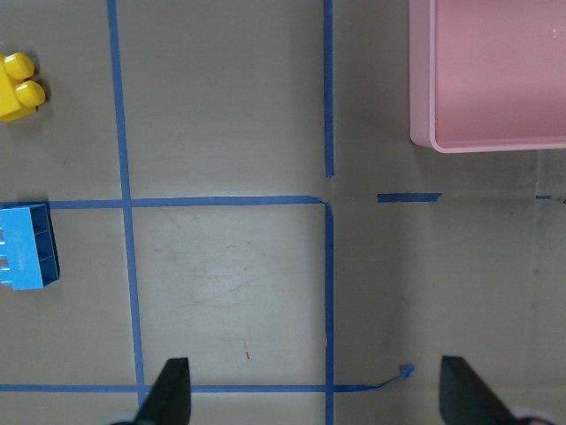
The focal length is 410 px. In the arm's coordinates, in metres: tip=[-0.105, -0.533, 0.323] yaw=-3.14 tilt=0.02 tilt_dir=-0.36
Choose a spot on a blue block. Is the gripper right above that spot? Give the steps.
Blue block: at (27, 246)
Going straight down, the gripper lands at: (304, 233)
Error right in the image ≈ -0.314 m
Error up in the image ≈ -0.005 m
Image right, in the arm's axes = (cos(yaw), sin(yaw)) = (cos(-3.14), sin(-3.14)) = (-1.000, -0.002)
Image up, in the arm's axes = (-sin(yaw), cos(yaw)) = (0.002, -1.000)
Move = error right · image right + error up · image up = -0.314 · (-1.000, -0.002) + (-0.005) · (0.002, -1.000) = (0.314, 0.006) m
New position = tip + move = (-0.105, -0.533) + (0.314, 0.006) = (0.209, -0.527) m
Distance to move = √(0.314² + 0.006²) = 0.314 m
Lined up (within 0.02 m)? 0.314 ≥ 0.02, so no
